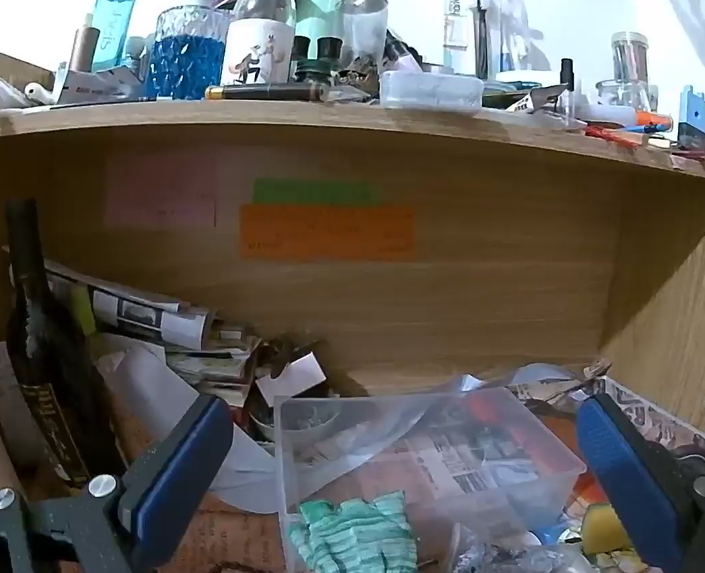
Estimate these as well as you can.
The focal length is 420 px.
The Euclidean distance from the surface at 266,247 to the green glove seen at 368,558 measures 352 millimetres.
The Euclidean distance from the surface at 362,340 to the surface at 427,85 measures 349 millimetres.
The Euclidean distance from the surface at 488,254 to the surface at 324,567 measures 415 millimetres.
